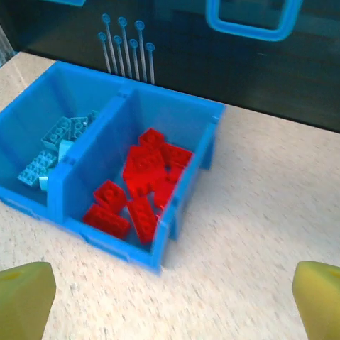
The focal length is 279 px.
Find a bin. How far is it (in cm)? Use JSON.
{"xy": [154, 258], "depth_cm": 32.5}
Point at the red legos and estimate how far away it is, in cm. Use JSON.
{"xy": [143, 185], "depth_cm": 42.2}
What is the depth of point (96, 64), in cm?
63.9
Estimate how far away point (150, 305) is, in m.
0.358
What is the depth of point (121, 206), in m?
0.423
